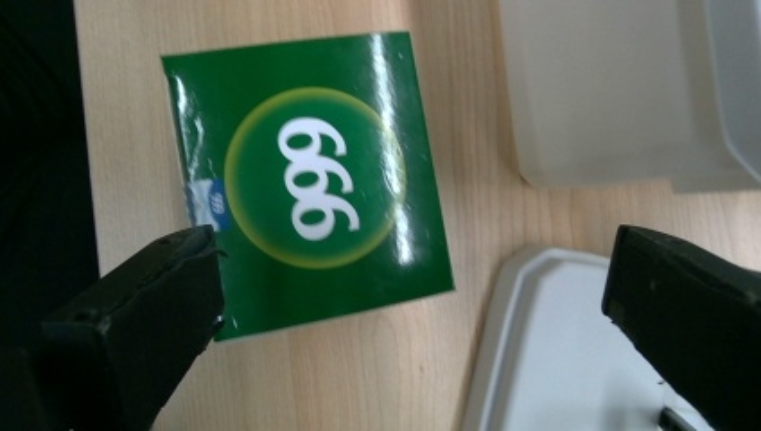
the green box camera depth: 0.118 m
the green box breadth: 0.074 m
